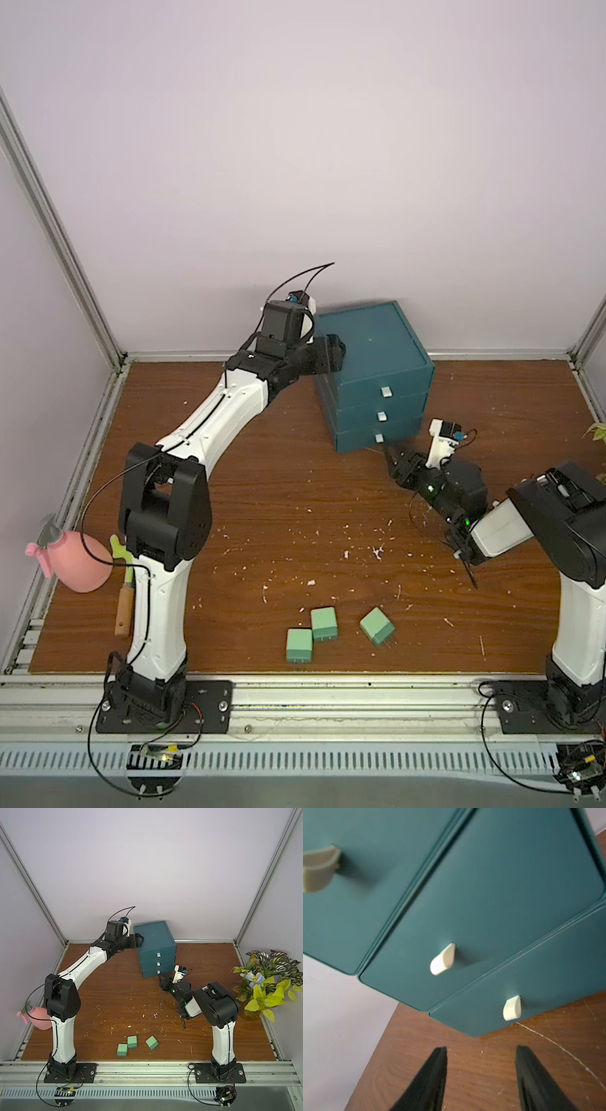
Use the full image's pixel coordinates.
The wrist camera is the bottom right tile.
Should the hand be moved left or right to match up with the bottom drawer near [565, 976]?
It's right for the bottom drawer near [565, 976].
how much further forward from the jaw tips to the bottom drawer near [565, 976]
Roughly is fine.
About 2 inches.
